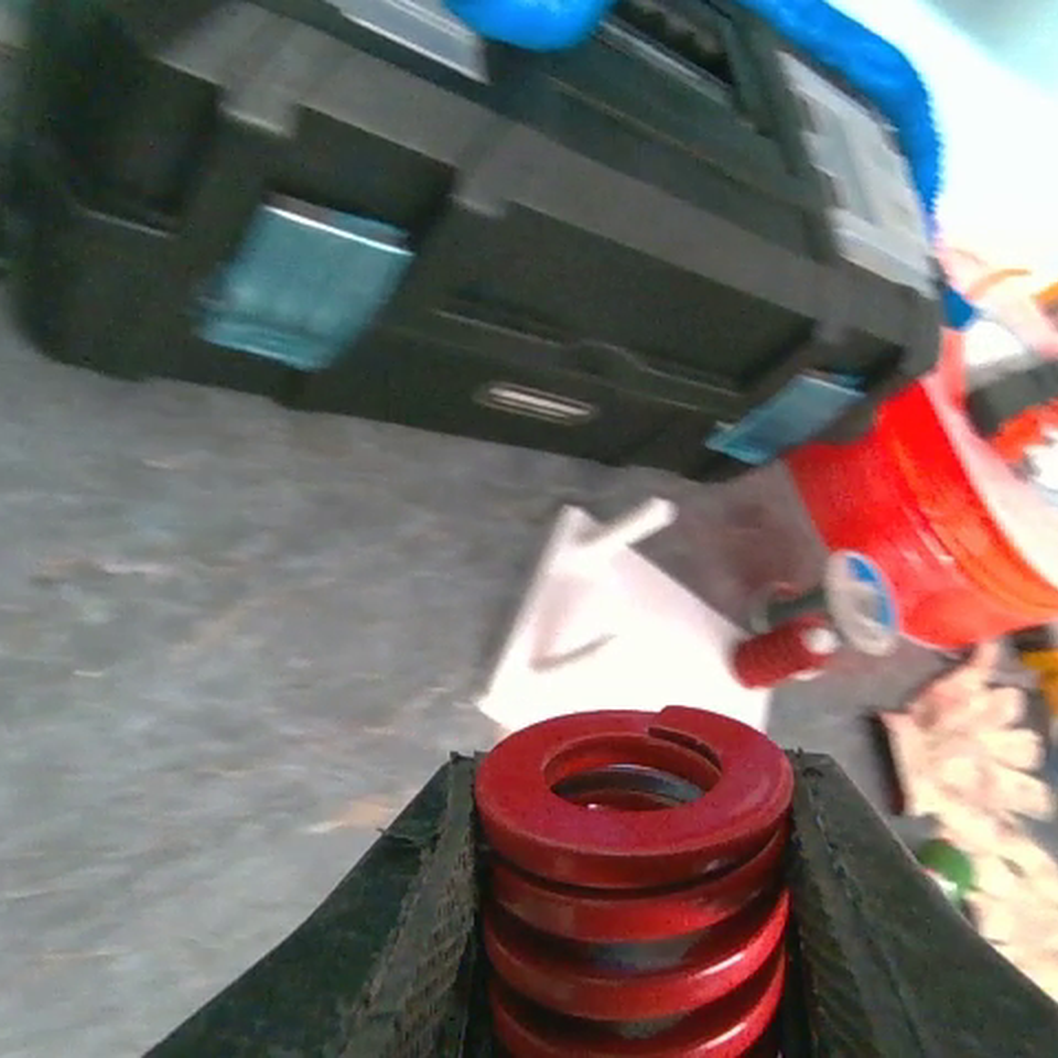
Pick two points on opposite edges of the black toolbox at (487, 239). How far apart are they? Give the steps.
Real span ≈ 40.0 cm
Endpoints: (20, 239), (926, 239)
Span in pixels = 926 − 20 = 906 px
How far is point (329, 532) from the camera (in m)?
0.381
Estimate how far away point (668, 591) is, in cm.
48.0
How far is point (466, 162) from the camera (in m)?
0.266
